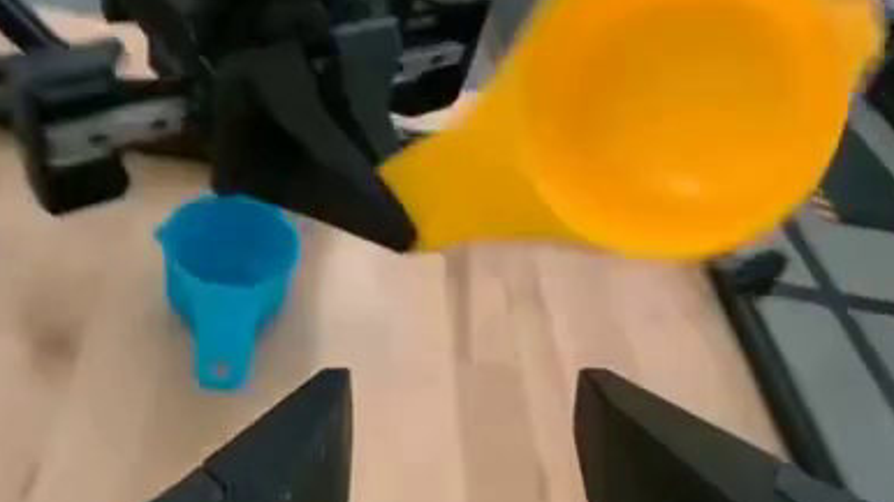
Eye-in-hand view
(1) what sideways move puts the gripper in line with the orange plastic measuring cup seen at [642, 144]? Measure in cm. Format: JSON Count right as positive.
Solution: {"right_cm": 5.1}
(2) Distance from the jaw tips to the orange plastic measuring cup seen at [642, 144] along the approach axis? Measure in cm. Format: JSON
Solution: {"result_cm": 9.7}
